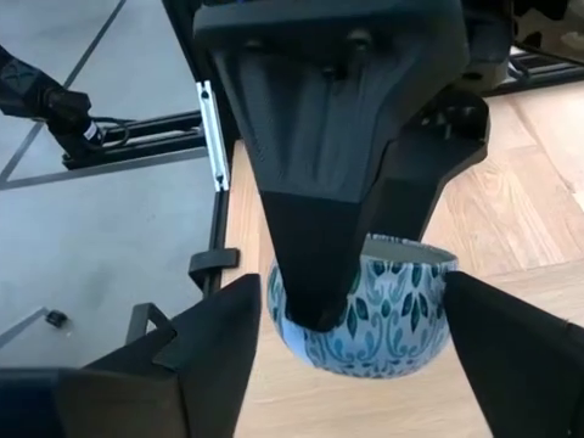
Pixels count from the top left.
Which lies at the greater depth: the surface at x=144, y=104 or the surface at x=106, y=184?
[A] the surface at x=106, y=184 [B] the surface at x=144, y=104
B
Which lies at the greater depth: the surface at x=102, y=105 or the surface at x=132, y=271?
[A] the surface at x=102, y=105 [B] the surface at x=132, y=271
A
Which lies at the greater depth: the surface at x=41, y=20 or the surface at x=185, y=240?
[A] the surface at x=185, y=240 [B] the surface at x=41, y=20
B
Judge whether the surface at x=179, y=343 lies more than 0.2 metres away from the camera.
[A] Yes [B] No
B
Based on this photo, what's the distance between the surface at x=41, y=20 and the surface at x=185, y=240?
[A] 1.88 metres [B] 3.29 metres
B
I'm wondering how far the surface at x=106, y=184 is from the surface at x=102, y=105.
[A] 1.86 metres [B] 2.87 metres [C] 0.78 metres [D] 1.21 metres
C
